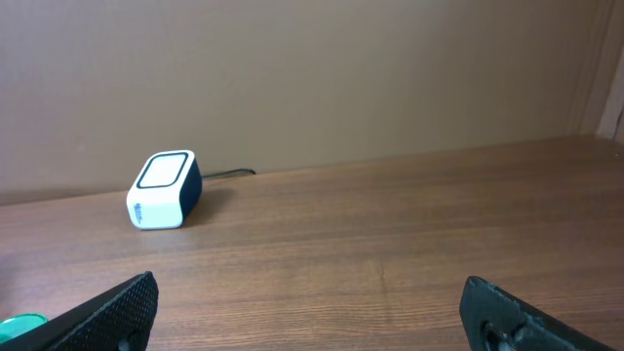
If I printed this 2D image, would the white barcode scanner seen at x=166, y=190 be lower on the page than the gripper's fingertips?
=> no
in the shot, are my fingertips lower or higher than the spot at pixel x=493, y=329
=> higher
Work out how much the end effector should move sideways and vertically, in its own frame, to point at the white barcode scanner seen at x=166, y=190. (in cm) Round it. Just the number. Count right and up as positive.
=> [-22, -15]
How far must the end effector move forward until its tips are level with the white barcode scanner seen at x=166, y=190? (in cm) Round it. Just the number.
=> 35
